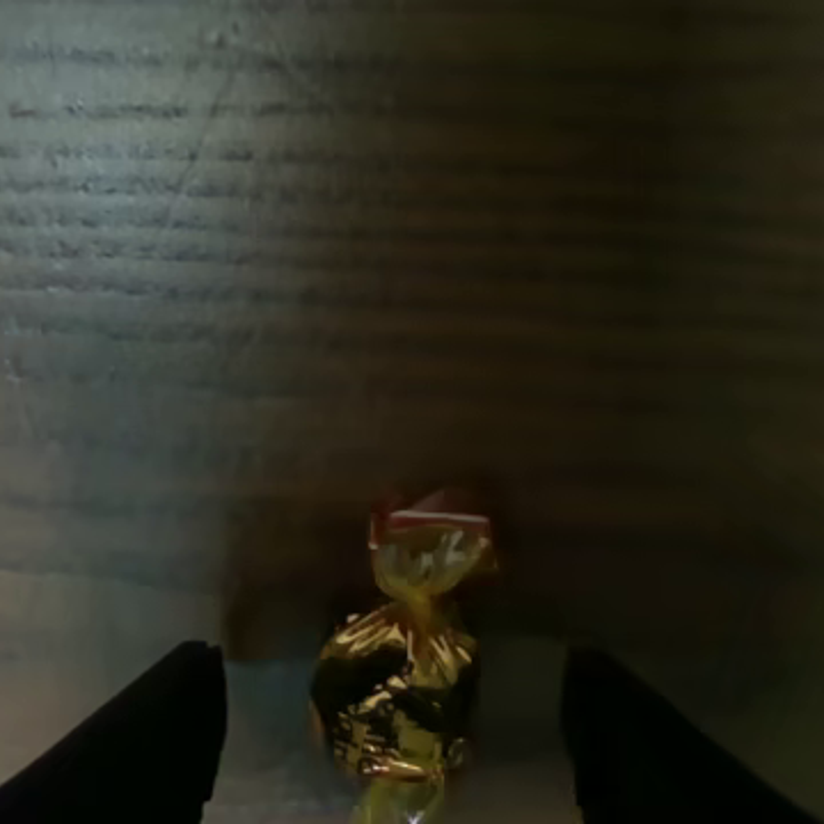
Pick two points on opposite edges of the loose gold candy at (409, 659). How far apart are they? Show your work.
Actual size: about 2.0 cm
Edges: (326, 645), (479, 672)
Size in pixels = sqrt((479 - 326)^2 + (672 - 645)^2) = 155 px
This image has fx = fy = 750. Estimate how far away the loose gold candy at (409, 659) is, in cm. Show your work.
Distance from the camera = focal length * actual size / size in pixels = 750 * 2.0 / 155 = 9.7 cm
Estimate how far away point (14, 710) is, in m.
0.10
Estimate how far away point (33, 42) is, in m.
0.08
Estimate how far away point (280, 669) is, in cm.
10.1
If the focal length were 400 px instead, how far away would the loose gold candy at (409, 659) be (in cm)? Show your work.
Distance from the camera = focal length * actual size / size in pixels = 400 * 2.0 / 155 = 5.2 cm
